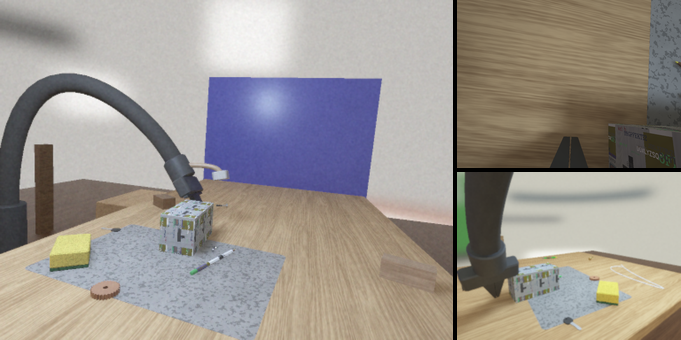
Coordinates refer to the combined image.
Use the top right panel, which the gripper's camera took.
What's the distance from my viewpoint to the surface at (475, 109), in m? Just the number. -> 0.123
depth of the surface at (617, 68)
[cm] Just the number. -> 14.9
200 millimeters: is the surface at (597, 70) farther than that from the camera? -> no
